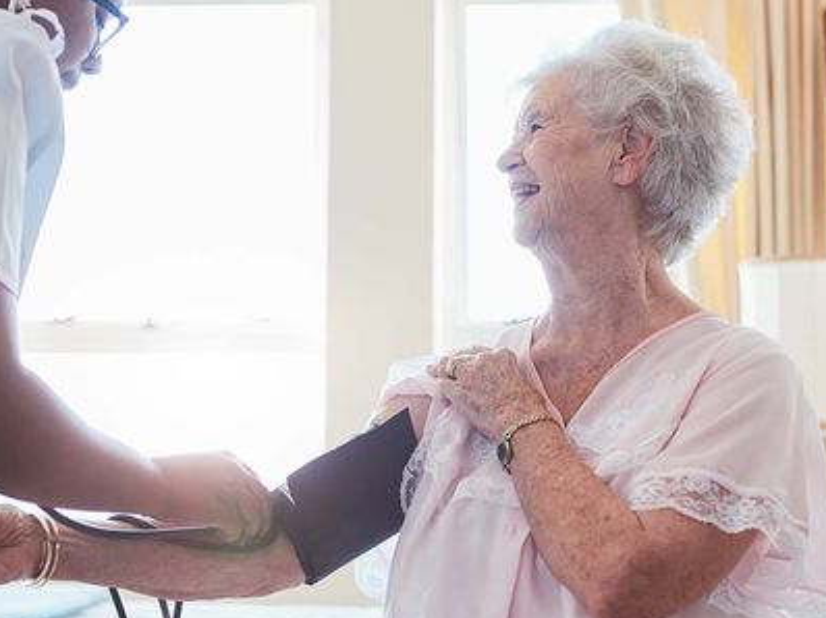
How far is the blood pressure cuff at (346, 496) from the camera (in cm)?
129.2
